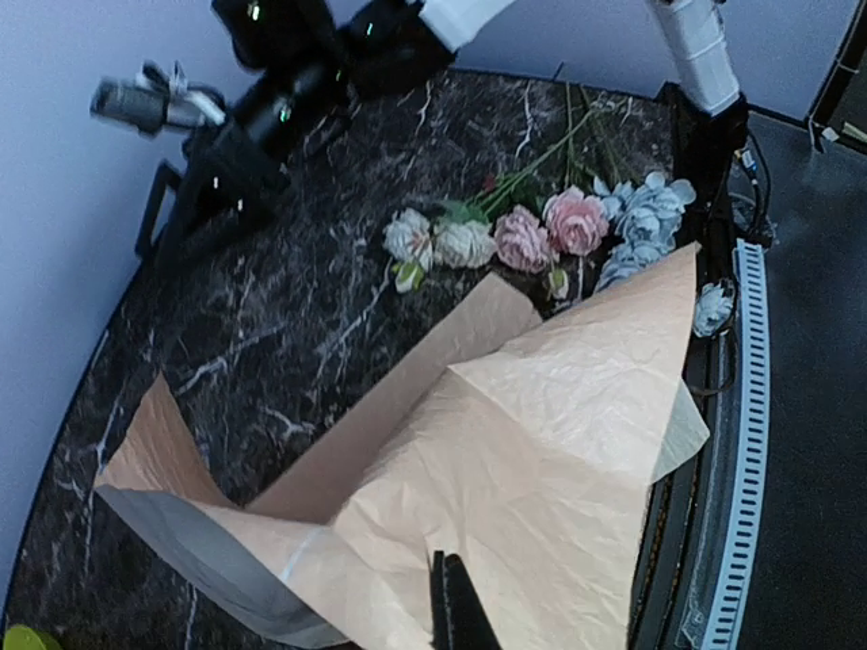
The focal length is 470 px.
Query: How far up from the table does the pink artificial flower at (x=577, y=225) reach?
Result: 6.1 cm
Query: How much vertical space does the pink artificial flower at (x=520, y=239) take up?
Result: 5.7 cm
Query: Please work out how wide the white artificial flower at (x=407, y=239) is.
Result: 5.0 cm
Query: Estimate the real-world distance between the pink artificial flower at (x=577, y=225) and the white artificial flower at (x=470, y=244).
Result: 11.8 cm
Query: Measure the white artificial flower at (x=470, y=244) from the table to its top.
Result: 5.5 cm
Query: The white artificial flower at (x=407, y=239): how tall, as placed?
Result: 6.2 cm
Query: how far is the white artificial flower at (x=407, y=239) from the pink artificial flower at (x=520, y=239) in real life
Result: 12.0 cm
